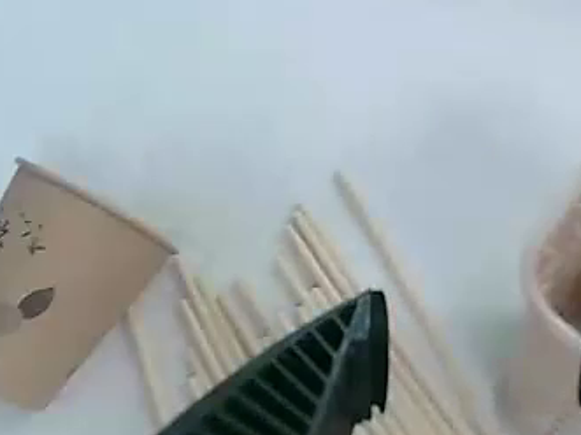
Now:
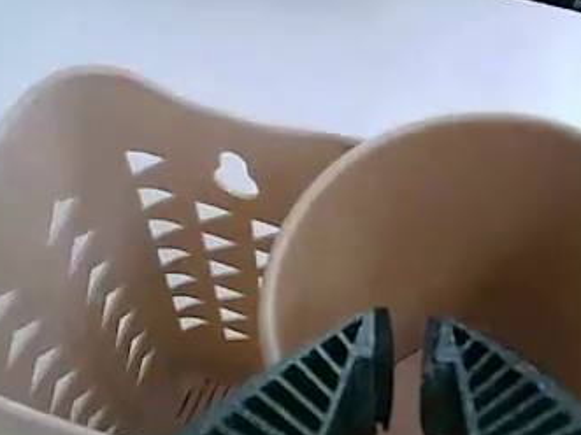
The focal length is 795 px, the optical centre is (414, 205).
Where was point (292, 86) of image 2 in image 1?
out of view
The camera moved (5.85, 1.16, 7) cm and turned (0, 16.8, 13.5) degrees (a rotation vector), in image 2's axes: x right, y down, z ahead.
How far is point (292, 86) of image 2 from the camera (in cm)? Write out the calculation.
In image 1: out of view, so can't triangulate
Depth by eye ≈ 36.0 cm
